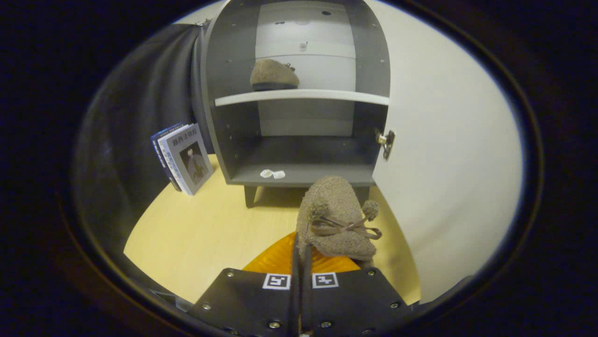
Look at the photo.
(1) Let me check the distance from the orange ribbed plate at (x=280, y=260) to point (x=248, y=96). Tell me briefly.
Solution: The orange ribbed plate at (x=280, y=260) and point (x=248, y=96) are 27.1cm apart.
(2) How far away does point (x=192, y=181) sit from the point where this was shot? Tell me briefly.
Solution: The z-distance from the camera to point (x=192, y=181) is 44.6cm.
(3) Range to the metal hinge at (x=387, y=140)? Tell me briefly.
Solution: Along the camera's viewing axis, the metal hinge at (x=387, y=140) is 24.7cm out.
